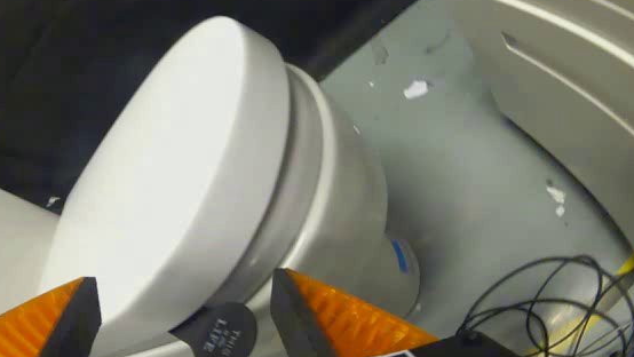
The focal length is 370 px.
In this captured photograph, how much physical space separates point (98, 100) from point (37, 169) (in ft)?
1.505

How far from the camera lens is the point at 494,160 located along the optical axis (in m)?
0.674

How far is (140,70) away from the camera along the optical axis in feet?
3.156

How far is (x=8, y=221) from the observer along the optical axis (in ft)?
1.529

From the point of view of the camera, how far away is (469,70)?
0.814 m

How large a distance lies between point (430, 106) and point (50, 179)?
4.384 ft

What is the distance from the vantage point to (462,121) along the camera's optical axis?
0.767 meters

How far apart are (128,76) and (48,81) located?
0.860 feet

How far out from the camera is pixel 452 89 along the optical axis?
0.826 m

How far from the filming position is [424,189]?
75.0 centimetres

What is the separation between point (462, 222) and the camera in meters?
0.662

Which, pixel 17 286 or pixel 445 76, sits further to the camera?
pixel 445 76

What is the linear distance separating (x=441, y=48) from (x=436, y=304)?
2.339 ft

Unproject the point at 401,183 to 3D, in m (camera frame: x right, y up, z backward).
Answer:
(0.187, -0.017, -0.795)

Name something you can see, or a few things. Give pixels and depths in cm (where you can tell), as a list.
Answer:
- floor (468,166): 70.9 cm
- toilet lid (182,166)

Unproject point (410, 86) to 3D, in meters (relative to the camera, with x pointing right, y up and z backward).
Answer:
(0.258, 0.257, -0.922)

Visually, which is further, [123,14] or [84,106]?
[84,106]

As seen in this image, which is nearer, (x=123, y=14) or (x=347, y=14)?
(x=123, y=14)
